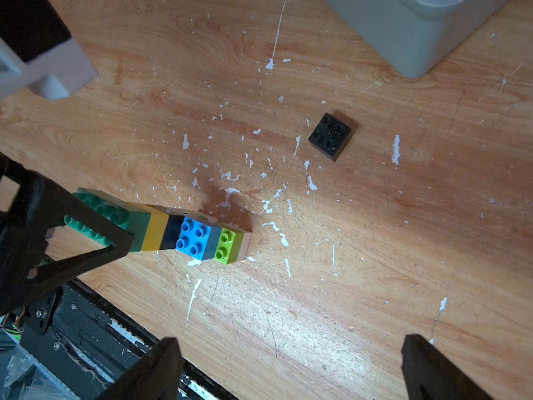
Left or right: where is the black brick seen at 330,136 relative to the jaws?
right
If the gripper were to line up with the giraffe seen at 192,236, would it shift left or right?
left
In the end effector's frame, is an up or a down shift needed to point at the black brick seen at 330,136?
up
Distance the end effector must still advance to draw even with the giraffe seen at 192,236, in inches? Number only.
5.3
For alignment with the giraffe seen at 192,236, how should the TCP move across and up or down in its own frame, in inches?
left by 3.8 and down by 1.5
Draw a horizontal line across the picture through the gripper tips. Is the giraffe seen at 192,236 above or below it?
above
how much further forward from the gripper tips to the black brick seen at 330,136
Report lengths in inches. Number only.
7.2
